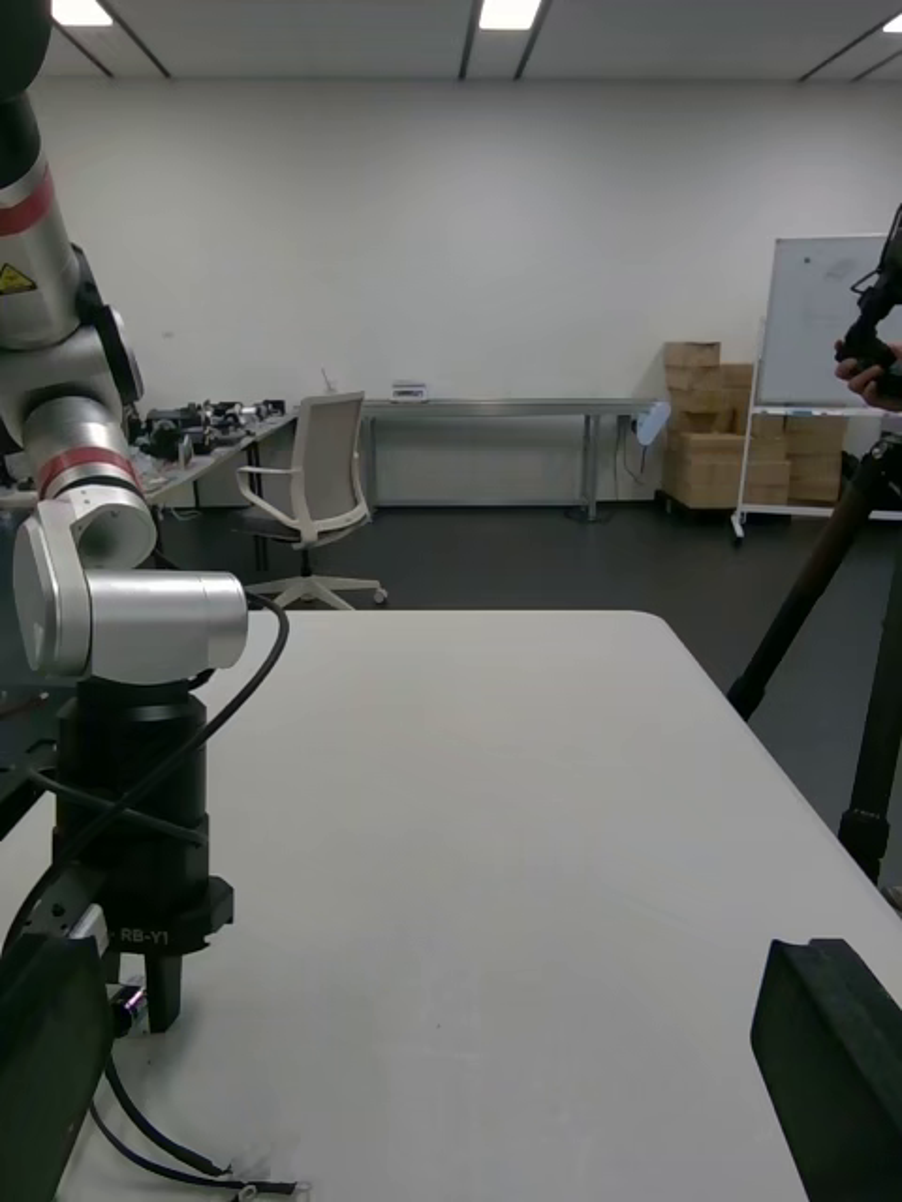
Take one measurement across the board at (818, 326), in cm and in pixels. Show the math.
Actual size: about 83.0 cm
Opposite edges: (808, 402), (830, 240)
Apparent size = sqrt((830 - 808)^2 + (402 - 240)^2) = 163 px
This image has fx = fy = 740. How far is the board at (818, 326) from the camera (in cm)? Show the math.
Distance from the camera = focal length * actual size / apparent size = 740 * 83.0 / 163 = 376.8 cm
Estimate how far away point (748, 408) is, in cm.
480.5
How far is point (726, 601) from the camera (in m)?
3.54
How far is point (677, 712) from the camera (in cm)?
85.8
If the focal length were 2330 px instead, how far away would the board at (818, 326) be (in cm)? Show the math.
Distance from the camera = focal length * actual size / apparent size = 2330 * 83.0 / 163 = 1186.4 cm
